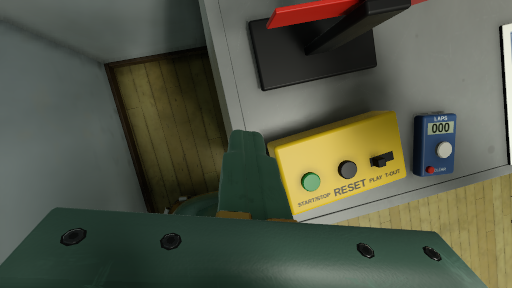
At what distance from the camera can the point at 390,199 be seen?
0.38m

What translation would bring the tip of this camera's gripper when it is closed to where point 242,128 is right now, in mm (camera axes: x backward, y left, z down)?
(-175, 11, -22)

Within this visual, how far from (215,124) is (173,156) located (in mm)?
249

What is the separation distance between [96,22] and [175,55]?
0.41 m

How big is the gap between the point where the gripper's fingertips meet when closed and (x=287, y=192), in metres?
0.16

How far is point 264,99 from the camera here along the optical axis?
1.074ft

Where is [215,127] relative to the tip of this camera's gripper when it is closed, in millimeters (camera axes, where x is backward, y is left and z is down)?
(-977, 187, -79)

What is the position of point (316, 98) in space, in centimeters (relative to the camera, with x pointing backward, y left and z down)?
(-33.9, -8.7, -6.5)

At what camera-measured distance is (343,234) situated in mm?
67

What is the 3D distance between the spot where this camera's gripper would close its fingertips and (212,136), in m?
1.00

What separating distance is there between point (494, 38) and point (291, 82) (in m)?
0.34

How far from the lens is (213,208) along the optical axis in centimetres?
87.0

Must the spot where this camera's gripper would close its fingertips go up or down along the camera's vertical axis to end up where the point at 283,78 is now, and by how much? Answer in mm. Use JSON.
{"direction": "up", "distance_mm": 87}

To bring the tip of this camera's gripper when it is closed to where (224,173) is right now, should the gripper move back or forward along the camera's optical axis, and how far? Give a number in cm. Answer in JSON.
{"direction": "back", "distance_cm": 4.8}

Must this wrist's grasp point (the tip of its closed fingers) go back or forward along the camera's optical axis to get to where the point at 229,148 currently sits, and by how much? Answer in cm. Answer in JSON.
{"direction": "back", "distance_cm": 2.1}

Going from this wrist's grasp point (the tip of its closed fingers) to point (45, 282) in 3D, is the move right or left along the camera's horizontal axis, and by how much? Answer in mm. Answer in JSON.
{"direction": "left", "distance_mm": 32}

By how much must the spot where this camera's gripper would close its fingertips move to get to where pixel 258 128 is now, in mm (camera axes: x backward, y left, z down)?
(-179, -11, -22)

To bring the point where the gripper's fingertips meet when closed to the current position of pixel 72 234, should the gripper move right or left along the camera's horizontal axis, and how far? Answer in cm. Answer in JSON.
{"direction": "left", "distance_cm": 3.3}

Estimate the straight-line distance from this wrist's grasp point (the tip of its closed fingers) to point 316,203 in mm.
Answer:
191

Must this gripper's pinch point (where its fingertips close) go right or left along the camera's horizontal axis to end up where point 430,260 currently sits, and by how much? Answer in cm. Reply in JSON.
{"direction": "right", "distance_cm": 5.5}
